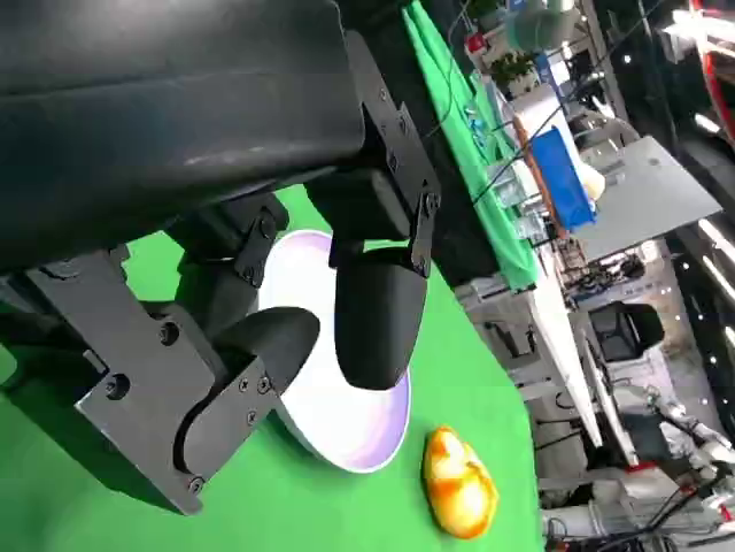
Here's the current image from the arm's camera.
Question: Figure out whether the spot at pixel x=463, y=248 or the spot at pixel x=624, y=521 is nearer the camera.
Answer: The spot at pixel x=463, y=248, by the look of it.

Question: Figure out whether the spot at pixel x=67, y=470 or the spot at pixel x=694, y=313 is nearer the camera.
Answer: The spot at pixel x=67, y=470, by the look of it.

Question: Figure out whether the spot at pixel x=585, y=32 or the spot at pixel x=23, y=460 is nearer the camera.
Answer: The spot at pixel x=23, y=460, by the look of it.

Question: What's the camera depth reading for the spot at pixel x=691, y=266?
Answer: About 4.17 meters.

